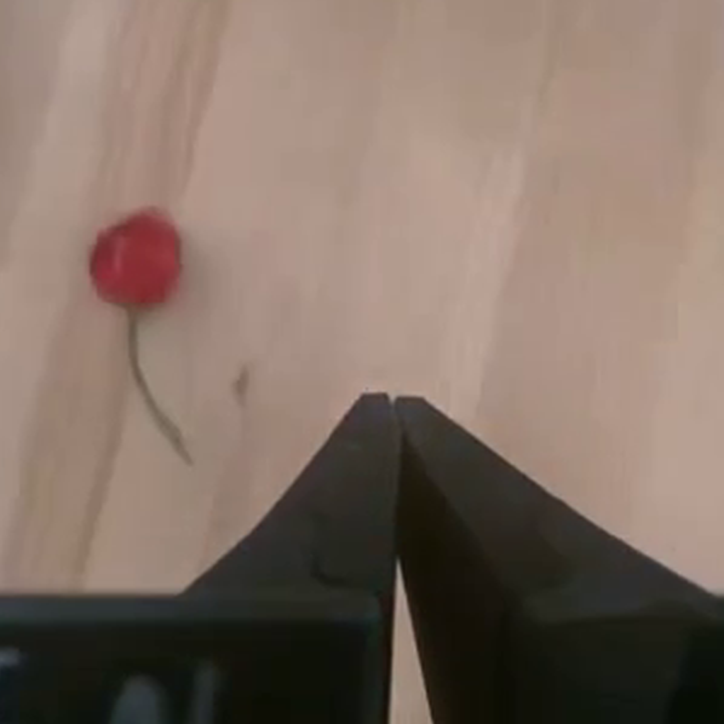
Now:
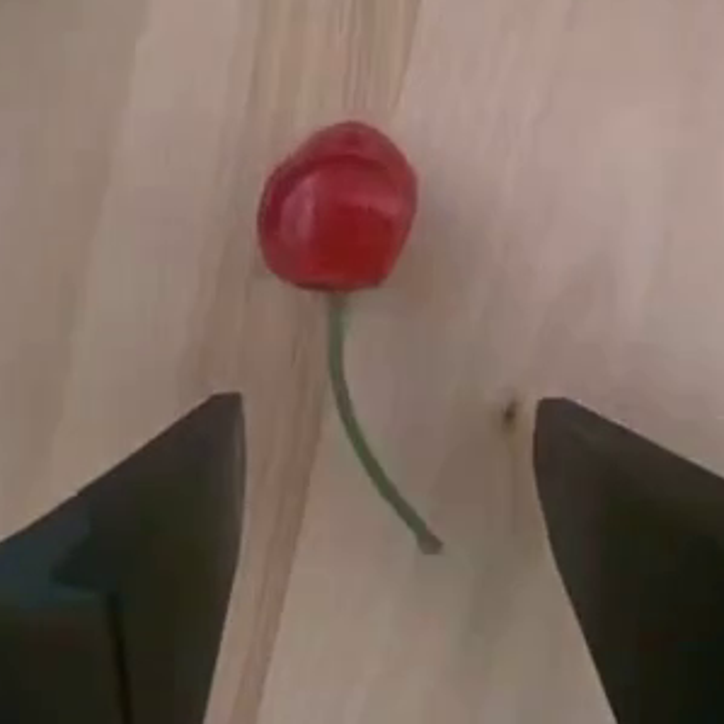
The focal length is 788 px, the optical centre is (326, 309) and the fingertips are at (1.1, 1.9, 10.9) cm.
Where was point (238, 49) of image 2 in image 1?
[88, 171]
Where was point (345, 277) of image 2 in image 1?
[139, 297]
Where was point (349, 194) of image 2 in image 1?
[144, 248]
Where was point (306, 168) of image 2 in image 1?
[119, 234]
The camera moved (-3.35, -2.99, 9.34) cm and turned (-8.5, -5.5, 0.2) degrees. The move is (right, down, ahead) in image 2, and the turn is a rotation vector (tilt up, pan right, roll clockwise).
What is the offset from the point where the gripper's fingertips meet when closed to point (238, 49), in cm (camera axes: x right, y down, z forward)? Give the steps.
Match in image 1: (88, 171)
Lens distortion: small
Without the rotation = (88, 171) rotated by (8.5, 5.5, -0.2) degrees = (161, 52)
Parallax in x = 161 - 238 = -77 px
Pixels from centre = 161 - 326 = -165 px
Depth = (focal length · move right - pixels from centre · move ahead) / parallax = (788 · (-3.35) - (-165) · 9.34) / (-77) = (-2639.8 - (-1541.1)) / (-77) = -1098.7 / (-77) = 14.3 cm
Right of the camera = (x - centre x) · depth / focal length = (238 - 326) · 14.3 / 788 = -1.6 cm
Down from the camera = (y - centre y) · depth / focal length = (49 - 309) · 14.3 / 788 = -4.7 cm
From the fingertips = (right, down, depth) - fingertips = (-1.6, -4.7, 14.3) - (1.1, 1.9, 10.9) = (-2.7, -6.6, 3.4) cm
Between the fingers? no
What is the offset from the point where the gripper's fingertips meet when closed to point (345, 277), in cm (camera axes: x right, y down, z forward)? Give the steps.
Match in image 1: (139, 297)
Lens distortion: small
Without the rotation = (139, 297) rotated by (8.5, 5.5, -0.2) degrees = (215, 181)
Parallax in x = 215 - 345 = -130 px
Pixels from centre = 215 - 326 = -111 px
Depth = (focal length · move right - pixels from centre · move ahead) / parallax = (788 · (-3.35) - (-111) · 9.34) / (-130) = (-2639.8 - (-1036.74)) / (-130) = -1603.06 / (-130) = 12.3 cm
Right of the camera = (x - centre x) · depth / focal length = (345 - 326) · 12.3 / 788 = 0.3 cm
Down from the camera = (y - centre y) · depth / focal length = (277 - 309) · 12.3 / 788 = -0.5 cm
From the fingertips = (right, down, depth) - fingertips = (0.3, -0.5, 12.3) - (1.1, 1.9, 10.9) = (-0.8, -2.4, 1.4) cm
Between the fingers? no
